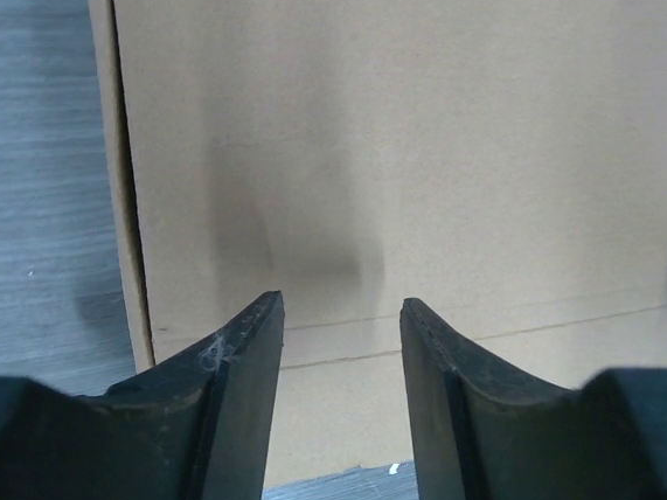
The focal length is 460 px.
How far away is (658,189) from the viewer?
200 mm

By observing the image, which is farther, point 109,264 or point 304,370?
point 109,264

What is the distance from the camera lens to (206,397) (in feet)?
0.23

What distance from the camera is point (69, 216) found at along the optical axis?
0.633 ft

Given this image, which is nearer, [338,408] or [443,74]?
[443,74]

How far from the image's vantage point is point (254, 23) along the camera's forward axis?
0.14 metres

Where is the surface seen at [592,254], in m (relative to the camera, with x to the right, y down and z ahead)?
(0.116, 0.002, 0.200)

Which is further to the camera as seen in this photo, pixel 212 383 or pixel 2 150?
pixel 2 150

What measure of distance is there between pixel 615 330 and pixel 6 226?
0.904 ft

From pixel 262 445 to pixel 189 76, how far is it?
0.11 m

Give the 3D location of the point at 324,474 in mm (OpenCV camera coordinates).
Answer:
(-4, 95, 194)

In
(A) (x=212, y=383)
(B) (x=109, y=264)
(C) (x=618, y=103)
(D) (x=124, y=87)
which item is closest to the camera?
(A) (x=212, y=383)

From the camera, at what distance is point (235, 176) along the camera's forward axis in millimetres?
154

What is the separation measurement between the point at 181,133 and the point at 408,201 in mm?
82

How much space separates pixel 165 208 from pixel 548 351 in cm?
17.6

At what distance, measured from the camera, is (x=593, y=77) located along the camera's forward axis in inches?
6.95

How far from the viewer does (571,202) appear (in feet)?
0.62

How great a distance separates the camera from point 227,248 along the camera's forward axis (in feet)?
0.52

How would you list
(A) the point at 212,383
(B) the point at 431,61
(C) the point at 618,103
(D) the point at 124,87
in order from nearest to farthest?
(A) the point at 212,383 < (D) the point at 124,87 < (B) the point at 431,61 < (C) the point at 618,103

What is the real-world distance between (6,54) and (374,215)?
14.9 cm

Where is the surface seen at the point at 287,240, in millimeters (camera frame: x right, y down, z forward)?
(-16, -4, 164)

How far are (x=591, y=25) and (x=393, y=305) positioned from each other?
0.13 meters

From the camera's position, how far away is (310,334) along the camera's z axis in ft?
0.57
